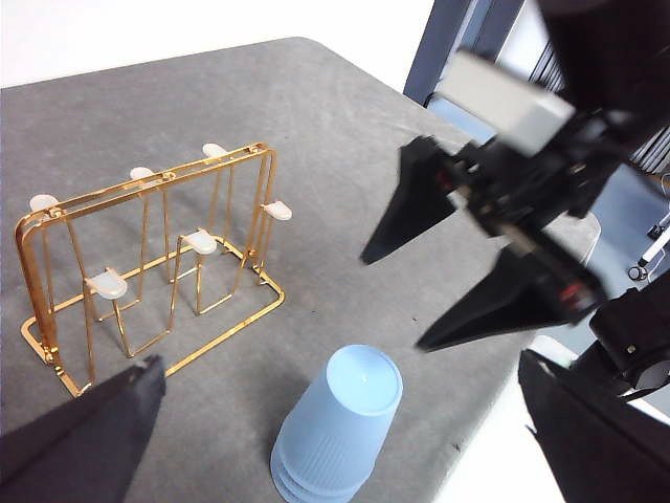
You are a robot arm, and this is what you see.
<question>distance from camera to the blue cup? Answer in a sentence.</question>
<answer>The distance between the camera and the blue cup comes out to 33.6 cm.</answer>
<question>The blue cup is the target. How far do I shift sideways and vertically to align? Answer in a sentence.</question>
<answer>Relative to where the gripper currently aims, the blue cup lies 0.8 cm to the left and 16.6 cm down.</answer>
